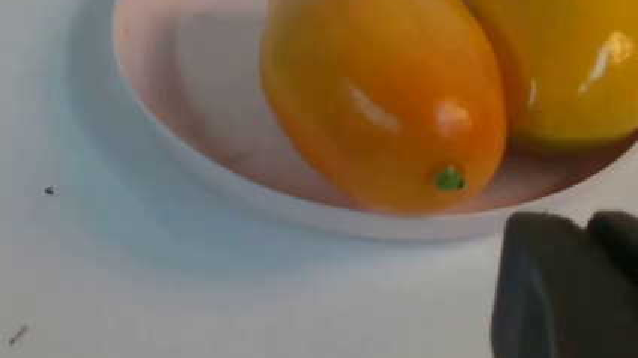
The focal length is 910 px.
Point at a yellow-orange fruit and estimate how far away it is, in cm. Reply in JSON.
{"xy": [569, 11], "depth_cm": 26.0}
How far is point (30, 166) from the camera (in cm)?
28.8
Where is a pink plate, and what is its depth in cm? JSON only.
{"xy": [152, 0], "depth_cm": 33.7}
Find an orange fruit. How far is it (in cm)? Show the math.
Pixel: (378, 68)
Endpoints: (261, 72), (498, 72)
Size in the image = 498 - 261 = 237 px
Real size ≈ 6.5 cm
Depth = focal length * real size / size in the image = 910 * 6.5 / 237 = 25.0 cm
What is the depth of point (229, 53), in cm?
32.6
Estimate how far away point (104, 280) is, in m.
0.26
